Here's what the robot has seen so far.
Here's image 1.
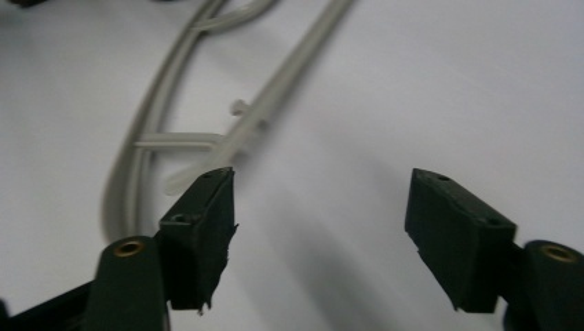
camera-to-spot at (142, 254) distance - 6.3 cm
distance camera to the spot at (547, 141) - 16.1 cm
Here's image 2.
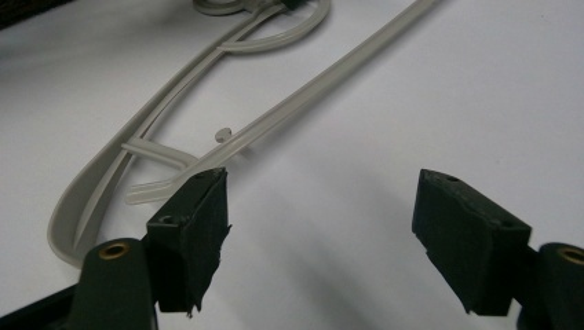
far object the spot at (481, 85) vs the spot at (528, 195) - the spot at (481, 85)
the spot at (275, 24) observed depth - 25.5 cm
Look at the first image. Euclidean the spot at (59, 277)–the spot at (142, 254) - 12.1 cm
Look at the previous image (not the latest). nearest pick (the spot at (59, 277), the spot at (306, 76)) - the spot at (59, 277)
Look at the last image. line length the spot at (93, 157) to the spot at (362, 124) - 17.2 cm
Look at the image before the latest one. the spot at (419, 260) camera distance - 13.6 cm
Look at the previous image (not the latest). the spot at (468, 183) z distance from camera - 15.2 cm
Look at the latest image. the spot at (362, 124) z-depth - 19.0 cm
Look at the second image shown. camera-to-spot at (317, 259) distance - 14.5 cm
